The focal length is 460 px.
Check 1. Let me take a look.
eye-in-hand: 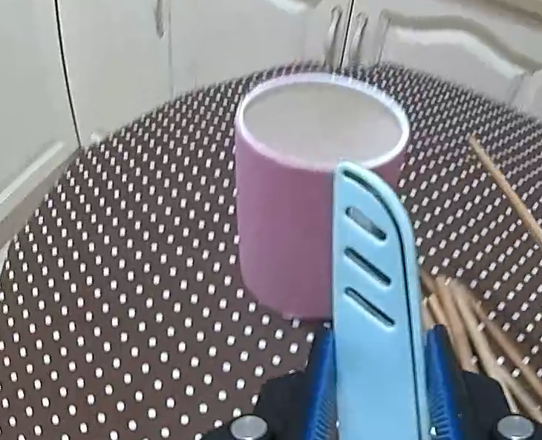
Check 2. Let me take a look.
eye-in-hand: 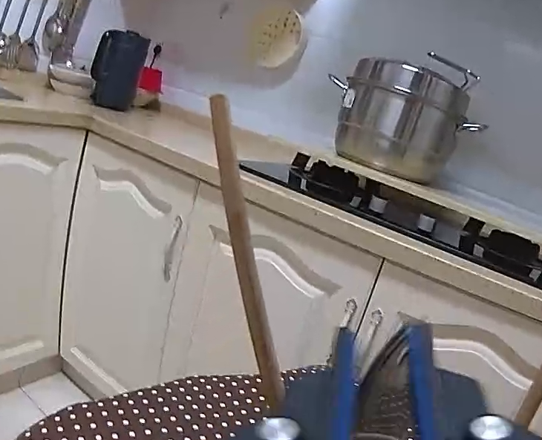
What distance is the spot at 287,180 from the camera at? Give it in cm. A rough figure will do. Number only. 91
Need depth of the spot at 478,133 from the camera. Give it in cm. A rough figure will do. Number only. 114
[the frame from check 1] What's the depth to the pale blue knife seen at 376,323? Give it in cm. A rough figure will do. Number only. 11
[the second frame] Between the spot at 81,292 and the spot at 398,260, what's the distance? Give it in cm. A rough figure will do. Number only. 85
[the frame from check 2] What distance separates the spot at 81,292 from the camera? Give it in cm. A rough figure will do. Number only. 114
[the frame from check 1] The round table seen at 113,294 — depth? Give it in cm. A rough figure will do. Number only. 26
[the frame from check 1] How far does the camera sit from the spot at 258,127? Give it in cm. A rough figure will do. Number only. 22
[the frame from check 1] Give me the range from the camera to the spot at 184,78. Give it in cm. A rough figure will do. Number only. 100
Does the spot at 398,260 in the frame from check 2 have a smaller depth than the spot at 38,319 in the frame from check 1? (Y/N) N
